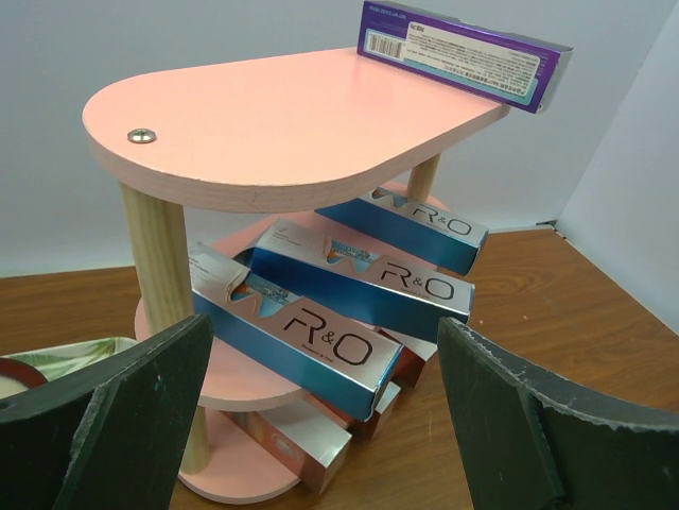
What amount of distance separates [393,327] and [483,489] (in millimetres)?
248

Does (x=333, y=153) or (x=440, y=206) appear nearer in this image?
(x=333, y=153)

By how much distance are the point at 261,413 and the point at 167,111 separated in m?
0.28

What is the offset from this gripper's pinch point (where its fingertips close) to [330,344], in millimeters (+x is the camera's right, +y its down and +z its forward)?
(-3, 34, 133)

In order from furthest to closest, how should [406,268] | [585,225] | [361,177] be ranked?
1. [585,225]
2. [406,268]
3. [361,177]

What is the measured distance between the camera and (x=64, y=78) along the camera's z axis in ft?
1.64

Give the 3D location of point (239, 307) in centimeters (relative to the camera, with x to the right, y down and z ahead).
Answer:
(-7.6, 3.5, 29.5)

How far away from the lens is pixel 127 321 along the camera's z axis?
21.99 inches

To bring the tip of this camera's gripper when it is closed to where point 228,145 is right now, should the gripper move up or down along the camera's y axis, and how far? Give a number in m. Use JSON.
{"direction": "up", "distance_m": 0.082}

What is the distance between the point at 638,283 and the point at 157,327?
913 millimetres

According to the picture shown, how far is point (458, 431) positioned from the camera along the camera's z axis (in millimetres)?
121

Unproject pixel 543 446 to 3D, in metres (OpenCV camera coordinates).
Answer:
(0.035, 0.033, 0.072)

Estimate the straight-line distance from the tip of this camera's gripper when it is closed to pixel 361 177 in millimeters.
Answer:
89

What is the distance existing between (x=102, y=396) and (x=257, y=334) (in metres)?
0.21

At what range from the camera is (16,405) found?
0.07m

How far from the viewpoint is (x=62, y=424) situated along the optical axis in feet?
0.22

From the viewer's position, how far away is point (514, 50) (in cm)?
32.3

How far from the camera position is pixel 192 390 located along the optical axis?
0.421 ft

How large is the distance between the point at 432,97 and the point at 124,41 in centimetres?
39.9

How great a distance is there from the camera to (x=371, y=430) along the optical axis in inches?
17.58

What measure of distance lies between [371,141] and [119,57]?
43.6cm

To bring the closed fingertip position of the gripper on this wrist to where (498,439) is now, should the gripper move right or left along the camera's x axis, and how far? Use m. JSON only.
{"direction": "right", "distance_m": 0.042}

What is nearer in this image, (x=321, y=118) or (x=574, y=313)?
(x=321, y=118)

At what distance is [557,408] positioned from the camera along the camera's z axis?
70 mm

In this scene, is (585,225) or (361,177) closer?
(361,177)

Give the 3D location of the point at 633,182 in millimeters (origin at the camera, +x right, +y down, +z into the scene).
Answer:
(578, -153, 822)

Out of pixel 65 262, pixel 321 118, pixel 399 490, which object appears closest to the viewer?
pixel 321 118
